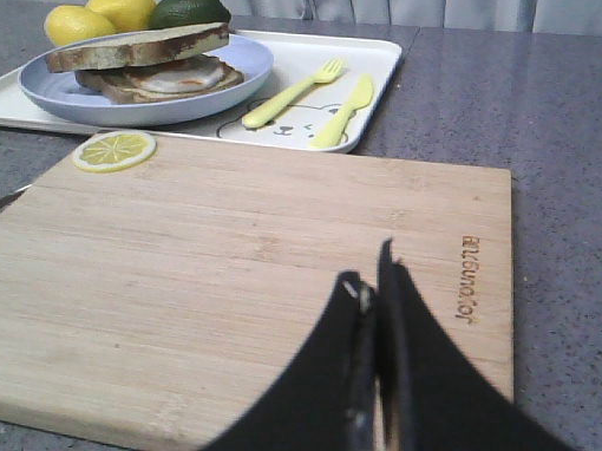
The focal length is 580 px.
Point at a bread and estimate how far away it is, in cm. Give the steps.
Position in the image: (152, 46)
Edge pixels: (47, 61), (228, 37)
Size in the image = sqrt((228 - 47)**2 + (61 - 37)**2) = 183 px
Real size ~ 16.4 cm
Distance = focal length * real size / size in the image = 580 * 16.4 / 183 = 52.0 cm
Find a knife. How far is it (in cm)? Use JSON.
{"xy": [328, 137], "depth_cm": 48.3}
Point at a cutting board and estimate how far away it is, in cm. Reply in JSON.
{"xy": [158, 286], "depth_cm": 32.1}
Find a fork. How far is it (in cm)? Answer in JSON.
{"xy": [255, 119], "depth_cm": 51.0}
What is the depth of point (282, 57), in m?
0.659
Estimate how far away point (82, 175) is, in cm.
42.2
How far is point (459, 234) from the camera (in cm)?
35.5
